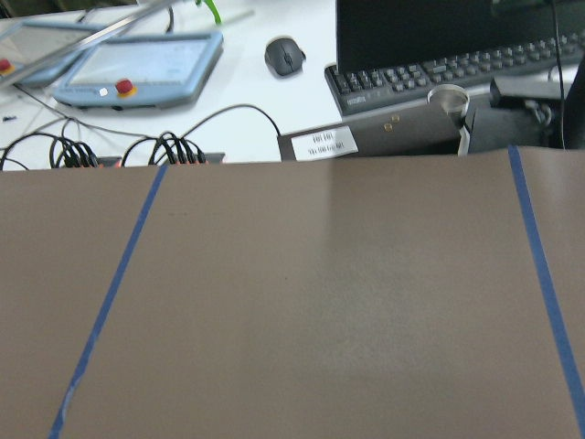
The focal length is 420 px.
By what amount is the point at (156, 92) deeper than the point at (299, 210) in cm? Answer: The difference in camera distance, the point at (156, 92) minus the point at (299, 210), is 30.7 cm.
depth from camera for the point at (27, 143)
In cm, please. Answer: The distance between the lens and the point at (27, 143) is 76.9 cm.
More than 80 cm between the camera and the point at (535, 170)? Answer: no
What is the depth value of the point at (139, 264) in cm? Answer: From the viewpoint of this photo, the point at (139, 264) is 43.7 cm away.
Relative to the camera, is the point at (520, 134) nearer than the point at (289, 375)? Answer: no
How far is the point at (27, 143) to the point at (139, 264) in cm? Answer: Measured in 3D, the distance from the point at (27, 143) to the point at (139, 264) is 50.0 cm.
